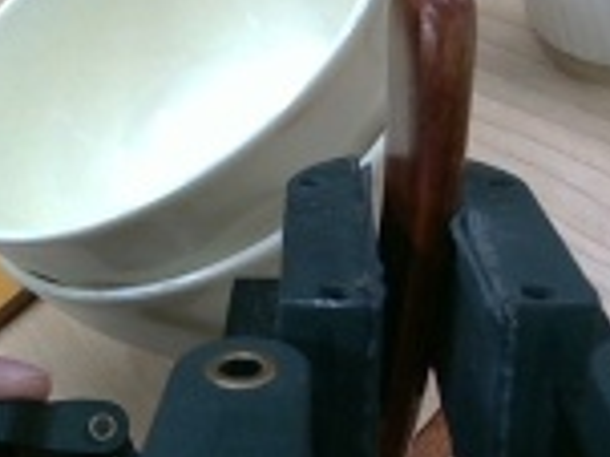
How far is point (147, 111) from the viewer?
254 mm

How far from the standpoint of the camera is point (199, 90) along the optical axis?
254 millimetres

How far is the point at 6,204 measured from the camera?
21.5cm

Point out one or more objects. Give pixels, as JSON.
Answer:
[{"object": "dark wooden spoon", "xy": [430, 119]}]

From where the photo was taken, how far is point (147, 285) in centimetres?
17.8

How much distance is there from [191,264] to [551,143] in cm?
12.3

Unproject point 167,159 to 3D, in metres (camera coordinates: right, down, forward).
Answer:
(-0.039, -0.020, 0.249)

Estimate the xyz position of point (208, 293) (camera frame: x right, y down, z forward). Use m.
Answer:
(-0.019, 0.013, 0.178)

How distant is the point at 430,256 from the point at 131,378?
0.18m

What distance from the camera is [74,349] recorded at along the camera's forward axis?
0.27m

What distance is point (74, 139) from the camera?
245 millimetres

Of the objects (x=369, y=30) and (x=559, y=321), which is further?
(x=369, y=30)

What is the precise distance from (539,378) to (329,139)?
4.04 inches

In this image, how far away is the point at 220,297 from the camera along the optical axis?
18.1cm

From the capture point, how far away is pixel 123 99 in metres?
0.25
